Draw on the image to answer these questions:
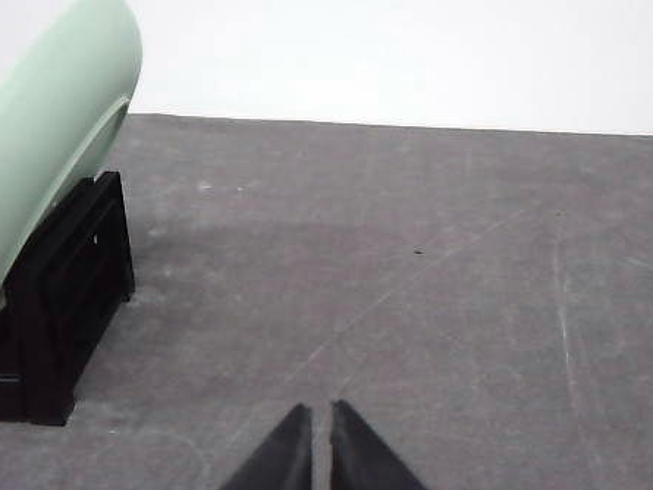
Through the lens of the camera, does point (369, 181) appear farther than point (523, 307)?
Yes

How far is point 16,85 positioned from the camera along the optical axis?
0.227 metres

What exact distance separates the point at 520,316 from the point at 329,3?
40.2 centimetres

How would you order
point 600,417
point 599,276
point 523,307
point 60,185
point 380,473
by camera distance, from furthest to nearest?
point 599,276, point 523,307, point 600,417, point 60,185, point 380,473

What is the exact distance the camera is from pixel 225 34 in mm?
674

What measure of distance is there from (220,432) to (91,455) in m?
0.056

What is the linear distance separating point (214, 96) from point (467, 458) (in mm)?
514

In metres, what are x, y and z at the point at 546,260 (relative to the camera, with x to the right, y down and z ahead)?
(0.151, 0.011, 0.457)

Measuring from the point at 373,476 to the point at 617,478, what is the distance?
233 mm

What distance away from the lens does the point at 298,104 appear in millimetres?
705

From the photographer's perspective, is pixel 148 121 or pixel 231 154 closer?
pixel 231 154

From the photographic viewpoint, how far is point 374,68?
0.688 metres

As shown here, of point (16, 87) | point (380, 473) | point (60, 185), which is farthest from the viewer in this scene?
point (60, 185)

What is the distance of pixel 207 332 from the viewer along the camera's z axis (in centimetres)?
36.8

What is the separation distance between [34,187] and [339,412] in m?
0.171

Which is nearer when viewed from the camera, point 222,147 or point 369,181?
point 369,181

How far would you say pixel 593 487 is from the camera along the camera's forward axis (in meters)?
0.278

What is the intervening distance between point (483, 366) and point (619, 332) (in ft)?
0.301

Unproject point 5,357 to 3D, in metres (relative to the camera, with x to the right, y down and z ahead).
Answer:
(-0.144, 0.050, 0.296)

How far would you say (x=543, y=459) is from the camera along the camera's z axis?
291 mm

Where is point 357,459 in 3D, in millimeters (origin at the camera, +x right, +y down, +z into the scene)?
(5, 32, 99)

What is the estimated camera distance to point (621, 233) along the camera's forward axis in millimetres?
499

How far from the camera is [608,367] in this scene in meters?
0.352
